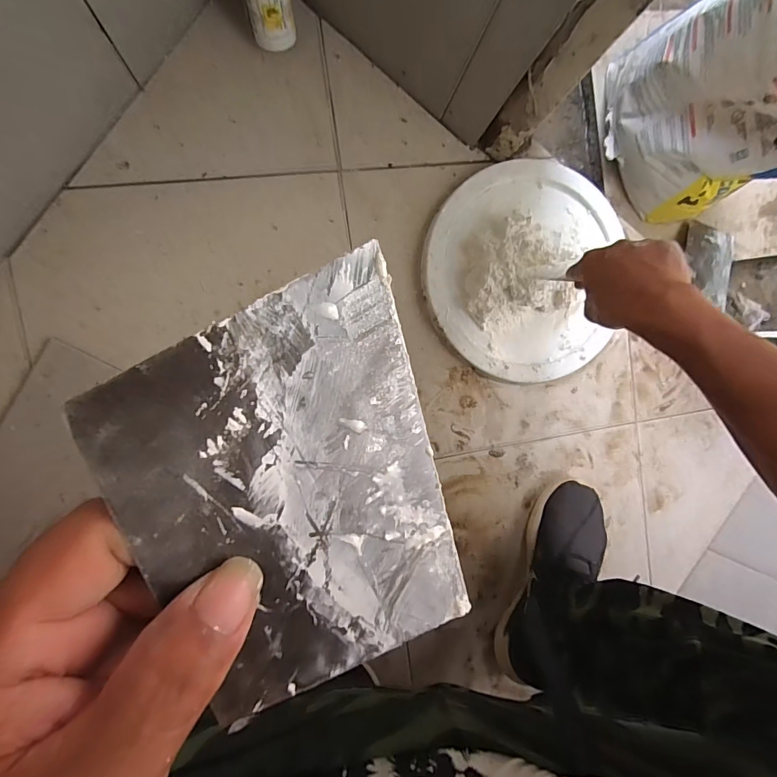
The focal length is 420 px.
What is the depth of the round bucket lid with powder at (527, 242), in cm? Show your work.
Edge pixels: (523, 158), (523, 384)
Actual size ~ 30.9 cm
Size in pixels = 384 - 158 = 226 px
Distance from the camera = focal length * actual size / size in pixels = 420 * 30.9 / 226 = 57.4 cm
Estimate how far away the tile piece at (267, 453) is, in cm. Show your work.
Edge pixels: (212, 324), (377, 657)
Actual size ~ 12.1 cm
Size in pixels = sqrt((377 - 212)**2 + (657 - 324)**2) = 372 px
Distance from the camera = focal length * actual size / size in pixels = 420 * 12.1 / 372 = 13.7 cm
